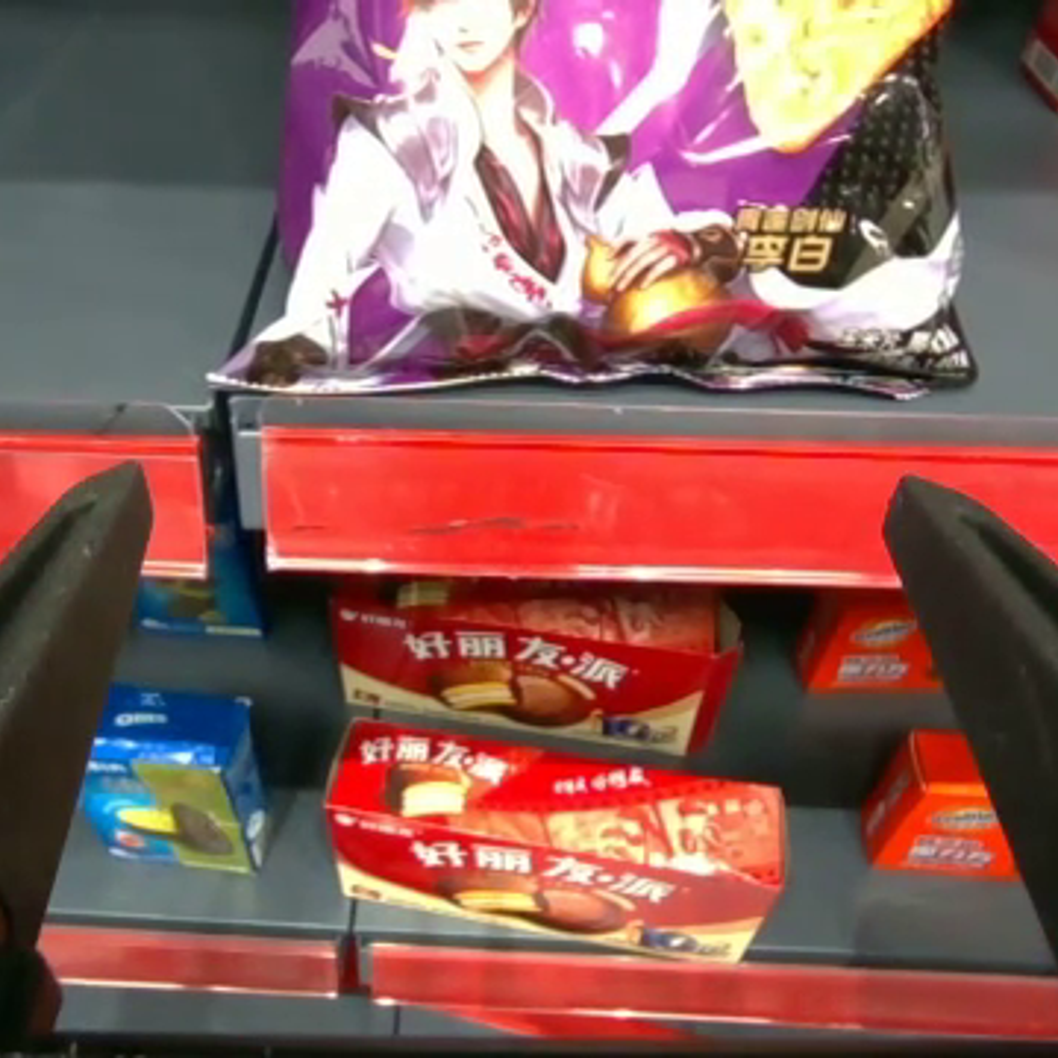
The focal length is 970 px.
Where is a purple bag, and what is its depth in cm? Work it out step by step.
Location: (615, 192)
Opposite edges: (280, 198), (950, 198)
Apparent span = 950 - 280 = 670 px
Actual span ≈ 15.6 cm
Depth = focal length * actual span / apparent span = 970 * 15.6 / 670 = 22.6 cm
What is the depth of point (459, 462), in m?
0.244
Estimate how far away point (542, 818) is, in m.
0.475
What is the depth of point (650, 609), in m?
0.542
